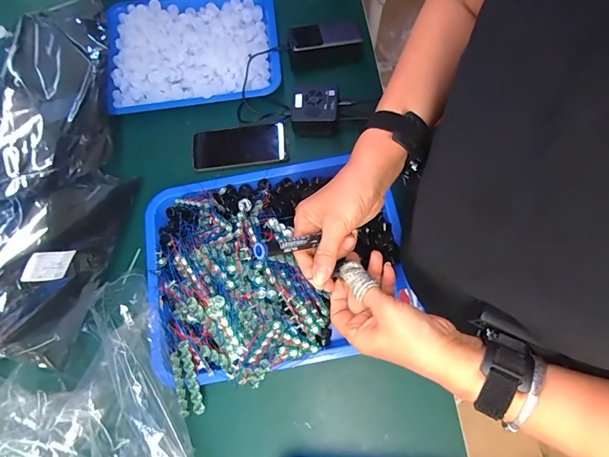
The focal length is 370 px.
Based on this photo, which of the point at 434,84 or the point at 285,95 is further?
the point at 285,95

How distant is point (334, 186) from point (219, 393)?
1.114 feet

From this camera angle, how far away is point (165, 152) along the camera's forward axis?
0.646 m

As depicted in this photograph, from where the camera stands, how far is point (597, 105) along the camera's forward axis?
0.605ft

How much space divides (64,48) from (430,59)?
26.81 inches

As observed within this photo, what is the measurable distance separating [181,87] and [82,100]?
16.4 cm

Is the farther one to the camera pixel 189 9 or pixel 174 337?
pixel 189 9

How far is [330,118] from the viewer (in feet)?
1.973

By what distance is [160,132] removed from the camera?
64.8cm

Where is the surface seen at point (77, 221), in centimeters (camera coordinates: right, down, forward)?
(-36.9, -1.0, 59.6)

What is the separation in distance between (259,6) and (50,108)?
43.7cm

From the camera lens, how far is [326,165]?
598 millimetres

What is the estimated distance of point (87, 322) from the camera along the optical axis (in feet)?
1.642

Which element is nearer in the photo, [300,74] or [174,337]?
[174,337]

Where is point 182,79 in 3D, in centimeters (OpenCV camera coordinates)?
(-22.2, -27.1, 67.1)

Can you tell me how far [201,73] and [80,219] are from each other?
32.2cm

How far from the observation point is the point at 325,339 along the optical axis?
0.516m

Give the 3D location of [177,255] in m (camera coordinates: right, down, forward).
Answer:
(-0.177, 0.039, 0.513)

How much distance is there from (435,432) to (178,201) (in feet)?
1.629

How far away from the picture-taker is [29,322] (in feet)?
1.689

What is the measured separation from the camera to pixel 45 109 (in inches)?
26.30

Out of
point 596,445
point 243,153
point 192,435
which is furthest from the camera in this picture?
point 243,153

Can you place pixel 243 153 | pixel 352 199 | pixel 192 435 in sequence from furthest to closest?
1. pixel 243 153
2. pixel 192 435
3. pixel 352 199
